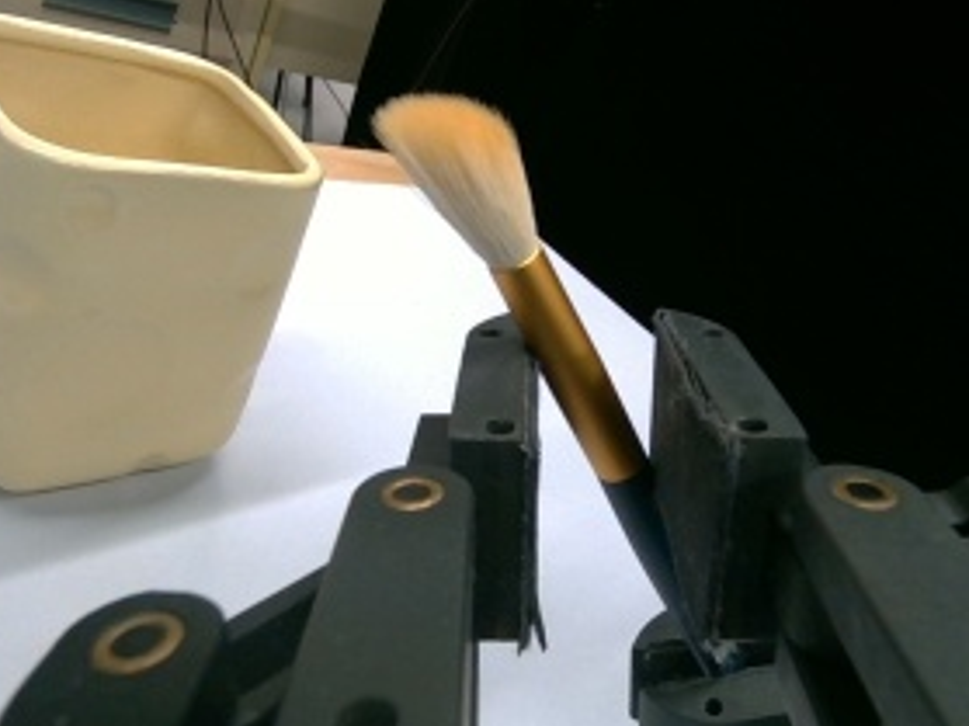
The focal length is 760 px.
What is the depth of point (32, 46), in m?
0.207
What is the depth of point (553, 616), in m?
0.262
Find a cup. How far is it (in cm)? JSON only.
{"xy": [119, 182], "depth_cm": 16.5}
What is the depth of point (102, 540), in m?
0.212
